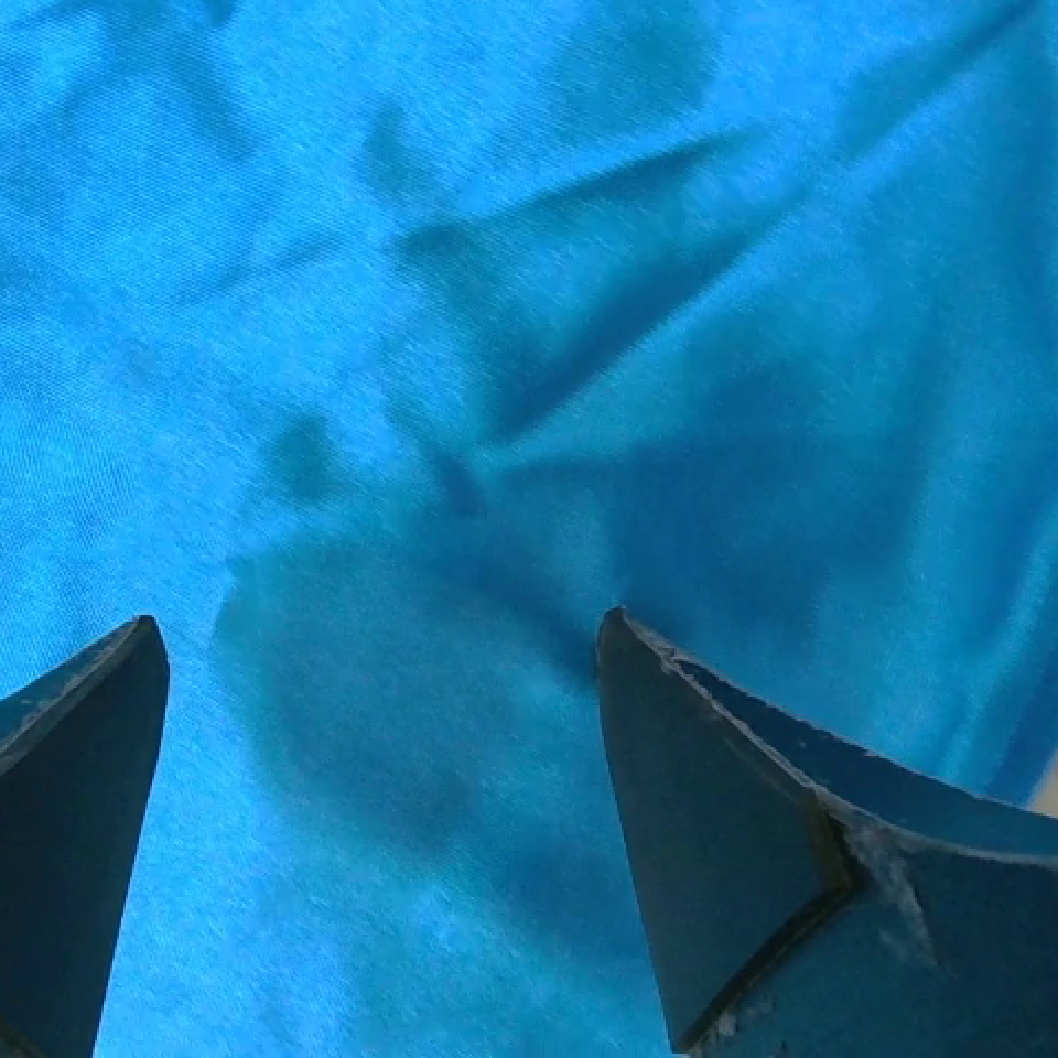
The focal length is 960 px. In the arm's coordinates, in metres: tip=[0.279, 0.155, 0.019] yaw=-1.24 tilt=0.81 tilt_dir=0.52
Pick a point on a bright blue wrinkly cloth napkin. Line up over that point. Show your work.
Bright blue wrinkly cloth napkin: pixel (358, 331)
Going straight down, the gripper lands at: (395, 623)
Offset right in the image ≈ -0.007 m
Offset up in the image ≈ 0.049 m
Image right, in the arm's axes = (cos(yaw), sin(yaw)) = (cos(-1.24), sin(-1.24)) = (0.325, -0.946)
Image up, in the arm's axes = (-sin(yaw), cos(yaw)) = (0.946, 0.325)
Move = offset right × image right + offset up × image up = -0.007 × (0.325, -0.946) + 0.049 × (0.946, 0.325) = (0.044, 0.023) m
Target = tip + move = (0.279, 0.155) + (0.044, 0.023) = (0.323, 0.178) m
Length of the move = √(0.044² + 0.023²) = 0.050 m
Lined up before moving (within 0.02 m)? 0.050 ≥ 0.02, so no
